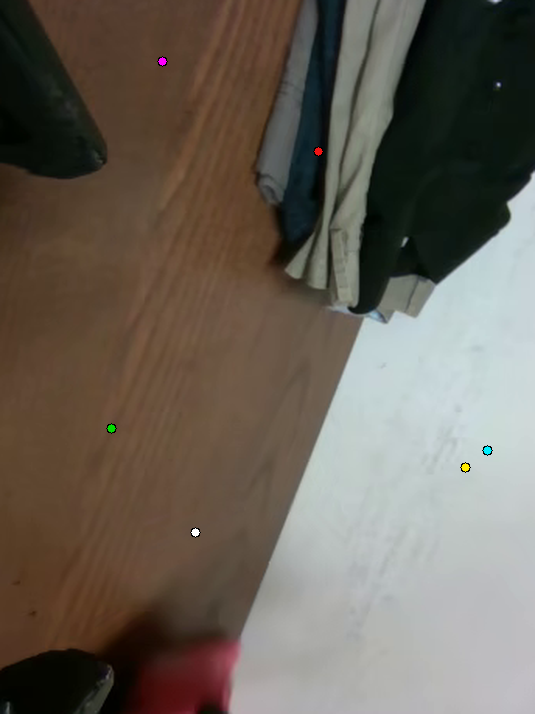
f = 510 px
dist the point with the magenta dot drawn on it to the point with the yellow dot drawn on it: 46.2 cm
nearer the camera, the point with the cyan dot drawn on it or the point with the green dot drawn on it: the point with the green dot drawn on it
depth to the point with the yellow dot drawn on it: 53.9 cm
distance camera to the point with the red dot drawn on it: 35.6 cm
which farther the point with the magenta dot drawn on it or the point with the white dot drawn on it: the point with the white dot drawn on it
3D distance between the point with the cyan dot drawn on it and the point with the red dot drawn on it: 35.4 cm
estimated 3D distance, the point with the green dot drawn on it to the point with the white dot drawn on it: 18.8 cm
